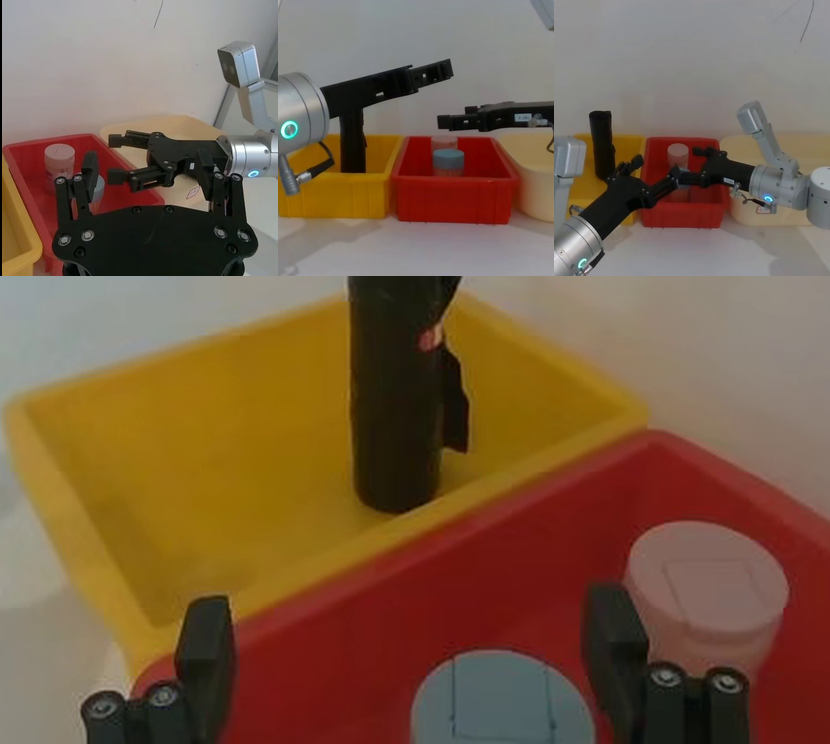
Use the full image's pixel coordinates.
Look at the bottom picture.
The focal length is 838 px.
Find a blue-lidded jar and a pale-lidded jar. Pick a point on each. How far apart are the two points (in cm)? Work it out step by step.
Blue-lidded jar: pixel (491, 717), depth ≈ 22.1 cm
Pale-lidded jar: pixel (705, 589), depth ≈ 25.7 cm
Gap across the image ≈ 7.6 cm
Depth gap = 25.7 − 22.1 = 3.6 cm
Total distance = √(gap across the image² + depth gap²) = √(7.6² + 3.6²) = 8.4 cm
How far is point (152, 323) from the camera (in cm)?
56.4
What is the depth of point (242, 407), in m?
0.43
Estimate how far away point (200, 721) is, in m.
0.15
